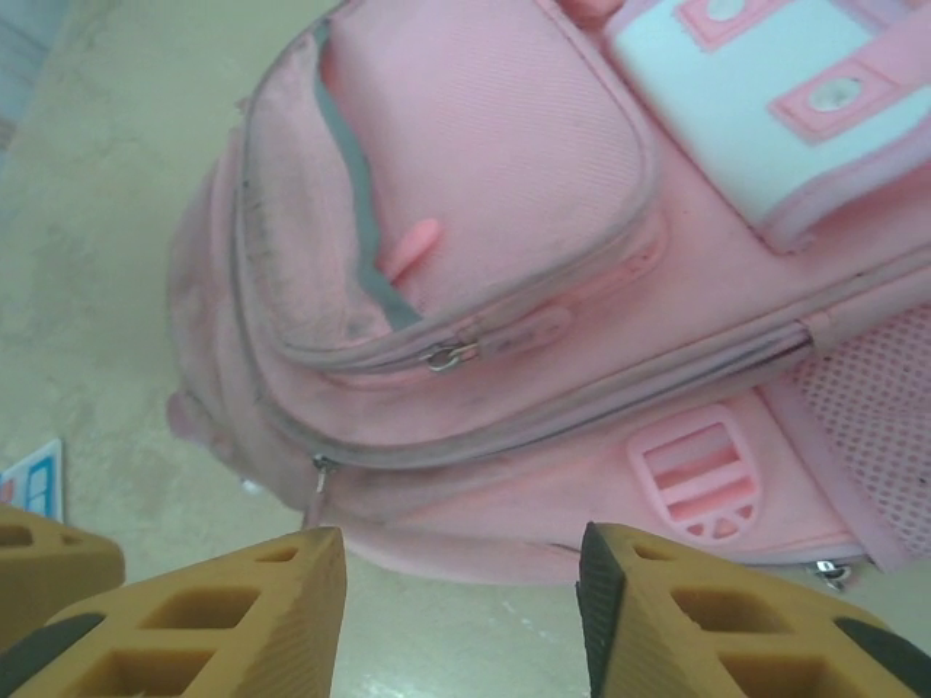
If the camera pans right, does the pink plastic buckle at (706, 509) leave the frame later or earlier than whatever is at the centre right now?
Answer: Later.
Panning which way, right or left, would be a mistake if you want the pink plastic buckle centred in the shot?
Answer: Left.
